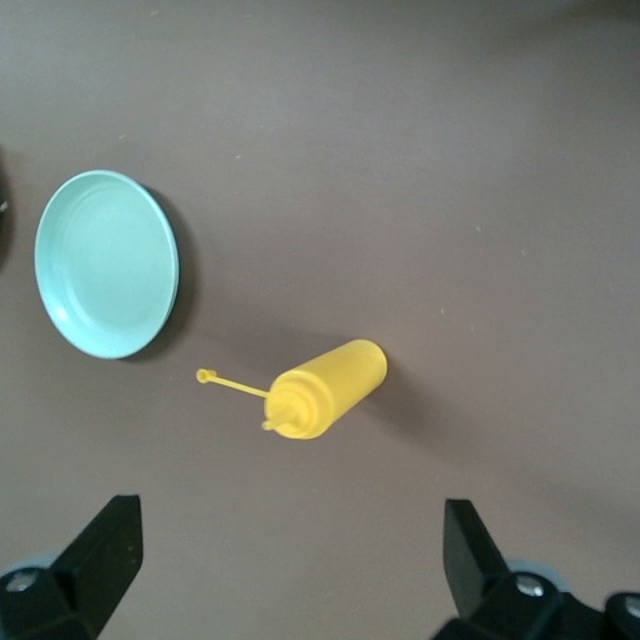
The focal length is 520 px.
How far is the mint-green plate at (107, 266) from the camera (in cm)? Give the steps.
Physical size ≈ 19.9 cm
Edges: (106, 171), (106, 358)
Apparent size = 358 − 171 = 187 px
Distance = focal length × physical size ÷ apparent size = 520 × 19.9 ÷ 187 = 55.3 cm
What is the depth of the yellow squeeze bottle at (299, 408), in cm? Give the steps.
Physical size ≈ 4.6 cm
Edges: (292, 369), (305, 438)
Apparent size = √((305 − 292)² + (438 − 369)²) = 70 px
Distance = focal length × physical size ÷ apparent size = 520 × 4.6 ÷ 70 = 34.2 cm
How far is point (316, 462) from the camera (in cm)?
50.3
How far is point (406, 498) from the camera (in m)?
0.470
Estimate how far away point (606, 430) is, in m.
0.398
